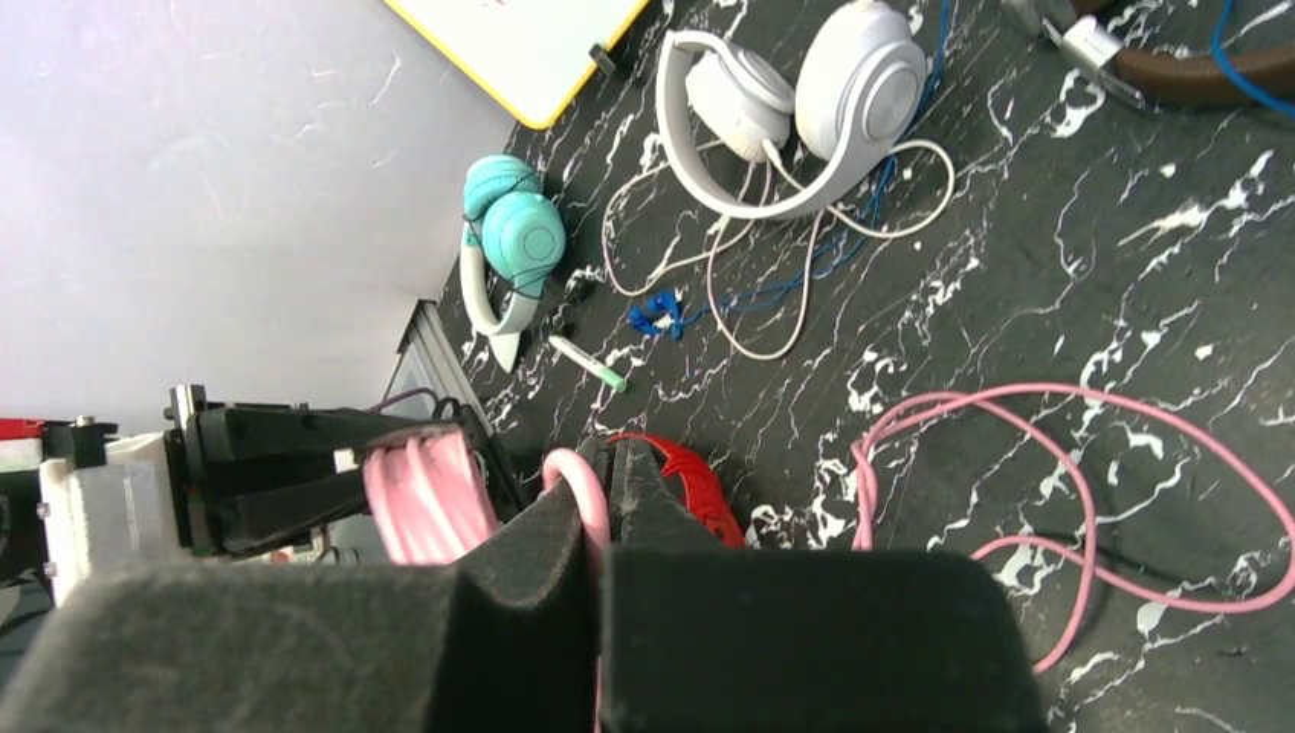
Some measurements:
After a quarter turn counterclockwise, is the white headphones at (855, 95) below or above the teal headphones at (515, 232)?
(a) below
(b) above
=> (b) above
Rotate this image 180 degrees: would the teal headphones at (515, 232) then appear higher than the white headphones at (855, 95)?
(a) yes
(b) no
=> (a) yes
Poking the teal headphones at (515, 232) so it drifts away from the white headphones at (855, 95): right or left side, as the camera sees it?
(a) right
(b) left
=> (a) right
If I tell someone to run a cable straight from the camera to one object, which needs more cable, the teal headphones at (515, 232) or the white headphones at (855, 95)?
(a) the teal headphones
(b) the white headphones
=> (a) the teal headphones
